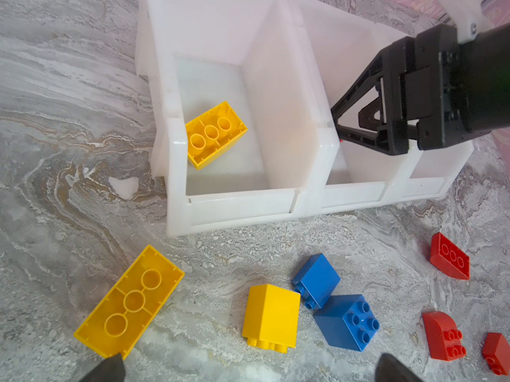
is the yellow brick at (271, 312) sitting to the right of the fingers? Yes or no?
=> Yes
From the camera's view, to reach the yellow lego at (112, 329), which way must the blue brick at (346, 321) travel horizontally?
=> Left
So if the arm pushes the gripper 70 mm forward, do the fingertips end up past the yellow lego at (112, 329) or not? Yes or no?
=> Yes
